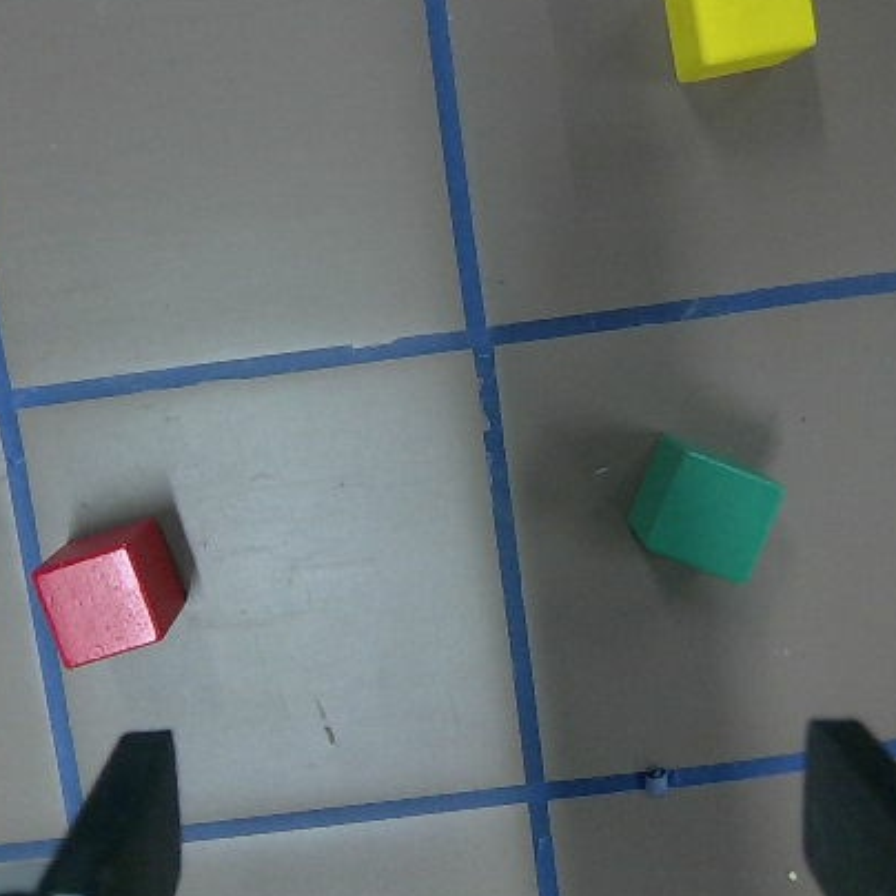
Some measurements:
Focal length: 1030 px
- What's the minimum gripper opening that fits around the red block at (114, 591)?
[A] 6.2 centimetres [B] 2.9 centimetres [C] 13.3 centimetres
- A
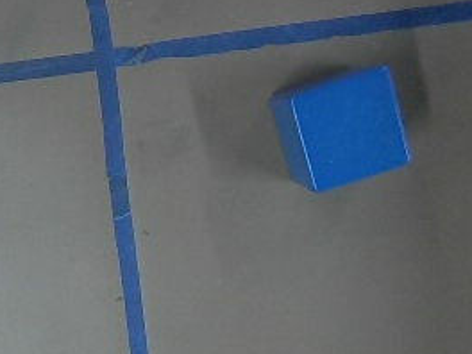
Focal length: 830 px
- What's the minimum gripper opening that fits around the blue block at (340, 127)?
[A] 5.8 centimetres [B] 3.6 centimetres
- A
